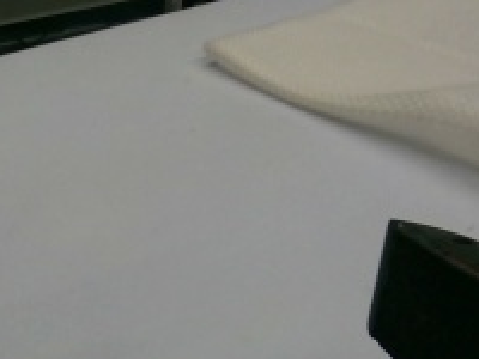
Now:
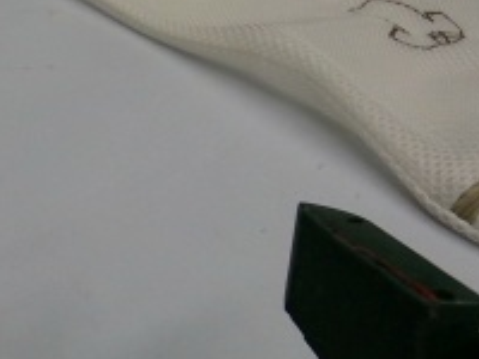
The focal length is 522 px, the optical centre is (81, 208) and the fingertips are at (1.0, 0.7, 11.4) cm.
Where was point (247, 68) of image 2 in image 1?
[415, 131]
